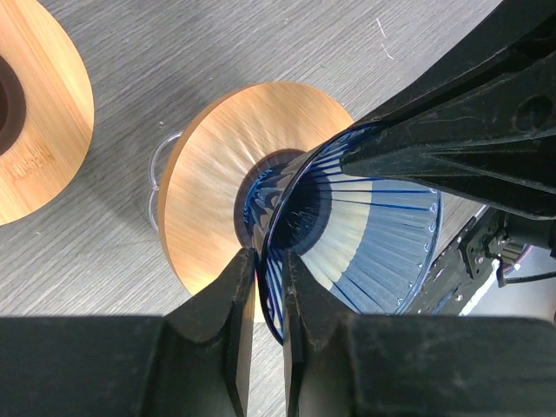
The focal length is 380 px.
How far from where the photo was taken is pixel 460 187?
0.144 m

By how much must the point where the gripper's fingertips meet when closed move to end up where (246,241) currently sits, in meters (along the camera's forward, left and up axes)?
(0.027, 0.010, 0.003)

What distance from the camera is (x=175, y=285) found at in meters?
0.267

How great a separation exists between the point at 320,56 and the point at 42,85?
0.195 meters

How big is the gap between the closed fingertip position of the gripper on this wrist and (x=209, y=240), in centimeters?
3.1

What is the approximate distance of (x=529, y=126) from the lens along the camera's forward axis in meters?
0.090

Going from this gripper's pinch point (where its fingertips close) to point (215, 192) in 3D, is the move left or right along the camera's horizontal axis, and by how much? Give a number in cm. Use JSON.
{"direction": "left", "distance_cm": 2.3}

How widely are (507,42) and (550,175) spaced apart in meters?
0.045

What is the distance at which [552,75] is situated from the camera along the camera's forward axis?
8.4cm

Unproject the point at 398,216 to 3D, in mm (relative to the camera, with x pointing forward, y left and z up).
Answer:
(185, -59, -4)

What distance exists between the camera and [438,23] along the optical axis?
35.9cm

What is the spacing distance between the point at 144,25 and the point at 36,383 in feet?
0.761

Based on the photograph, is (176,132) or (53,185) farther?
(176,132)

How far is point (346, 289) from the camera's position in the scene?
18.9 centimetres

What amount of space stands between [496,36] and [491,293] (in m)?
0.533

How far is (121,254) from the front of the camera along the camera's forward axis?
0.240m

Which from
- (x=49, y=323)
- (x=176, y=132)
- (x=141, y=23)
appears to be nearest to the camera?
(x=49, y=323)

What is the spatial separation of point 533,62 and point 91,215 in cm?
22.4

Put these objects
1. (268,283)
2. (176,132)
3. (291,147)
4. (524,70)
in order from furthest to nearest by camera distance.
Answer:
1. (176,132)
2. (291,147)
3. (268,283)
4. (524,70)

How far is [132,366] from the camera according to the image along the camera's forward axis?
0.105 feet

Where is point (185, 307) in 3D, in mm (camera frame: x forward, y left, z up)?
(88, 22, -23)

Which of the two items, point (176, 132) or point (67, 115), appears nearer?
point (67, 115)

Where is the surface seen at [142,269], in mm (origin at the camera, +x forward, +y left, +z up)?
(250, 91, -41)

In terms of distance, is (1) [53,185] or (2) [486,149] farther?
(1) [53,185]

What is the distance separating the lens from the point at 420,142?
0.120m

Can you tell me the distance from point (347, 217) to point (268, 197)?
0.062 m

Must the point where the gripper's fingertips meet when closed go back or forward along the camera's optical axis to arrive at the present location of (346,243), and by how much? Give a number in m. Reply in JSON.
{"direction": "forward", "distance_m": 0.050}
